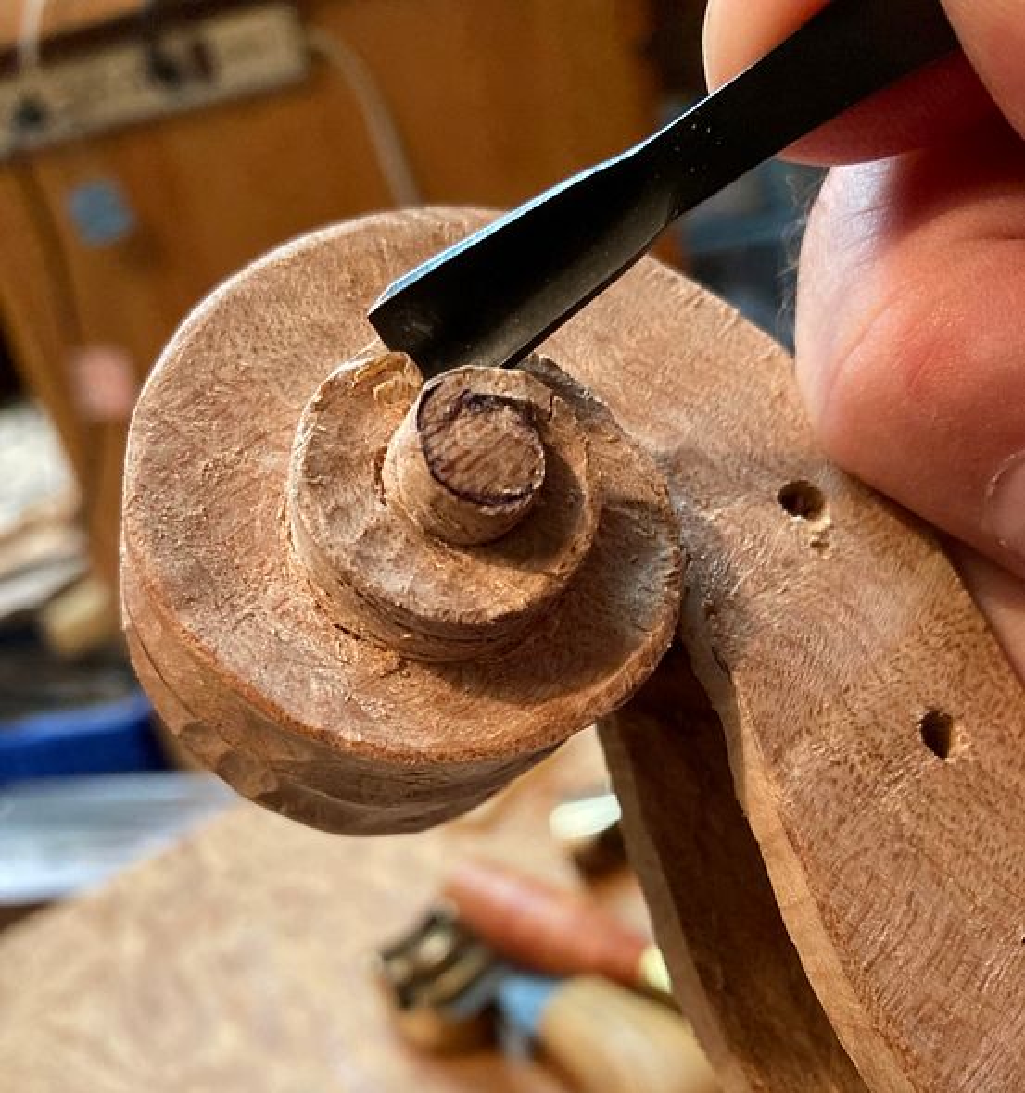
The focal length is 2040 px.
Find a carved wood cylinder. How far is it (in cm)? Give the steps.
Pixel: (379, 549)
Endpoints: (189, 321), (545, 749)
Size in the image = sqrt((545 - 189)**2 + (749 - 321)**2) = 557 px
Physical size ~ 4.1 cm
Depth = focal length * physical size / size in the image = 2040 * 4.1 / 557 = 15.0 cm
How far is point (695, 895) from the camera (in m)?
0.17
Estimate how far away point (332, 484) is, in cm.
14.9
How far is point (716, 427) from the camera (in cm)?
16.3
